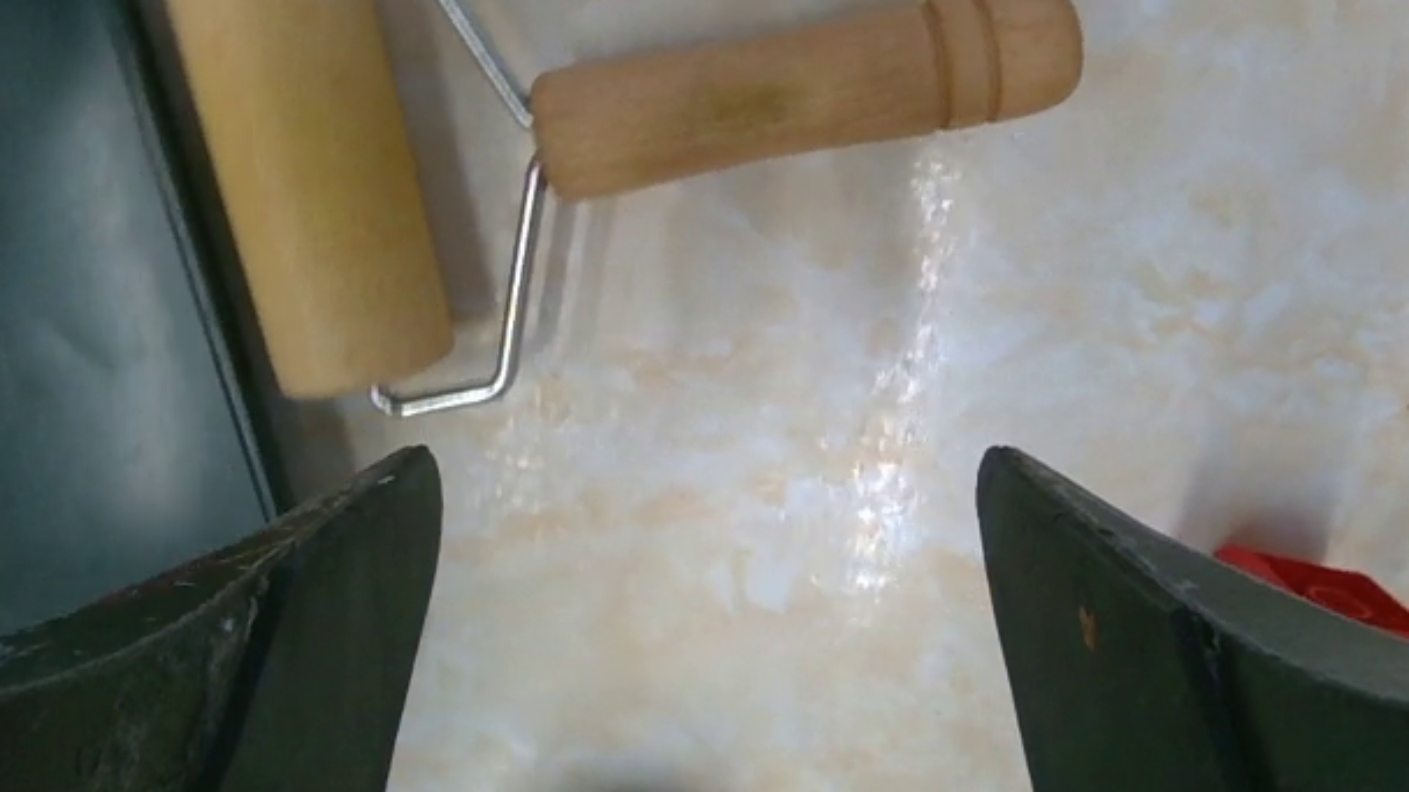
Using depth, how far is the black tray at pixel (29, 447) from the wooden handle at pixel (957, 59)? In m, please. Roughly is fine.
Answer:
0.26
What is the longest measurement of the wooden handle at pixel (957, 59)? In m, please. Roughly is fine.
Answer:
0.11
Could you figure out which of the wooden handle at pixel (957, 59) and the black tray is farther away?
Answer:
black tray
